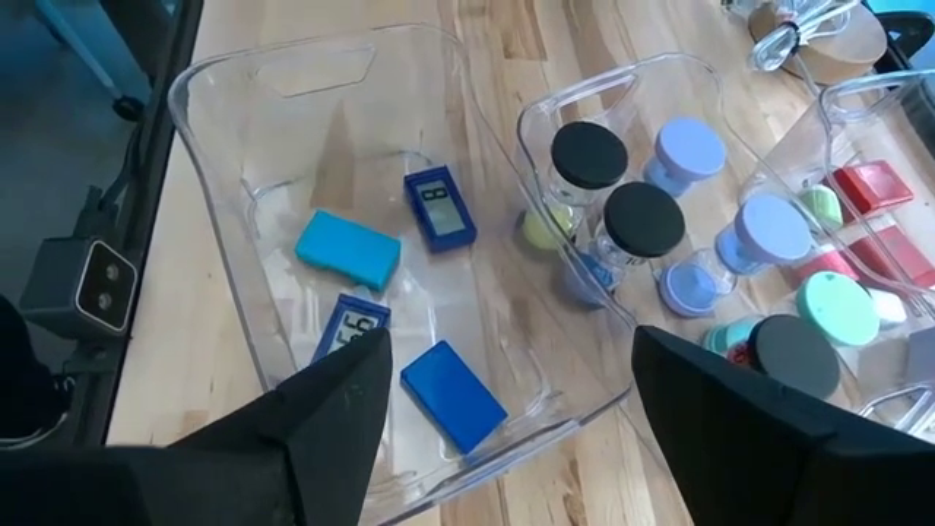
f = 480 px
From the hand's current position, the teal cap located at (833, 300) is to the right.
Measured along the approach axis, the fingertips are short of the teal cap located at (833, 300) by 14.2 centimetres.
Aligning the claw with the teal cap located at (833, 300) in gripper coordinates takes 18.8 centimetres right and 5.5 centimetres down.
